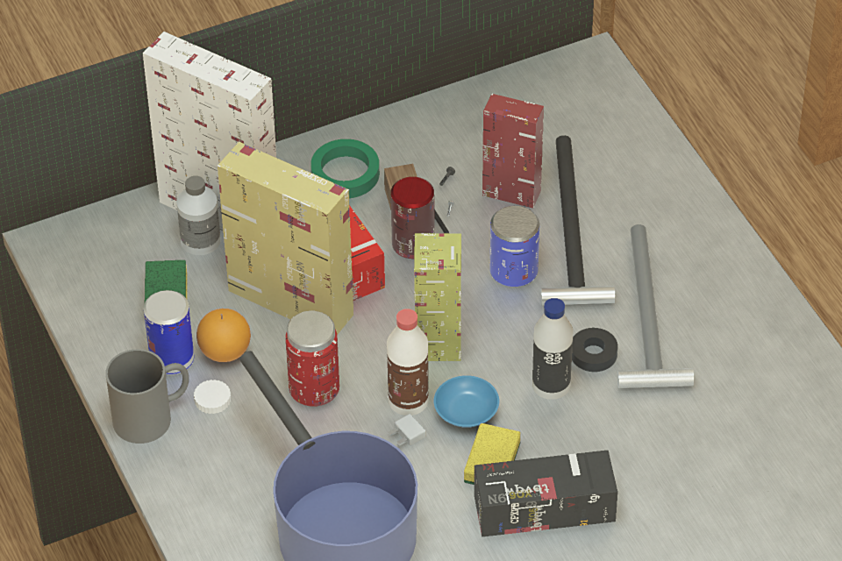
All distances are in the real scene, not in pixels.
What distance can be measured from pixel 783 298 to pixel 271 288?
77.5 cm

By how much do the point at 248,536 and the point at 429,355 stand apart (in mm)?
410

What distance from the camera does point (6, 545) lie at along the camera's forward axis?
200.11 inches

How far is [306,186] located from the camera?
4.045 m

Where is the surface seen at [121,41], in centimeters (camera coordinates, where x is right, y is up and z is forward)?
(-63.3, 50.5, 595.4)

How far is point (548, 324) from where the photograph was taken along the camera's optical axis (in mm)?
4032

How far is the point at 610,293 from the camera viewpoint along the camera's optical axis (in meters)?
4.240

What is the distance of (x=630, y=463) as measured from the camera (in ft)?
13.309

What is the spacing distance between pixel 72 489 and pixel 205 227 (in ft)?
2.934

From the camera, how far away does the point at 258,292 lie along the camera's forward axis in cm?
424.0

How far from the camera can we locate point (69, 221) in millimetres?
4381

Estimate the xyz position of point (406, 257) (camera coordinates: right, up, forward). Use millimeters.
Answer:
(-22, 36, 4317)

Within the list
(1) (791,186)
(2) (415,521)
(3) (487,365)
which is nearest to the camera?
(2) (415,521)

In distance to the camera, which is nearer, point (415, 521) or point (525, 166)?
point (415, 521)

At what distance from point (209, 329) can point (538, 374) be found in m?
0.488

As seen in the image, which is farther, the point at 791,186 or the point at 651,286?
the point at 791,186

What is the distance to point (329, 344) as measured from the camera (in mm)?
4044
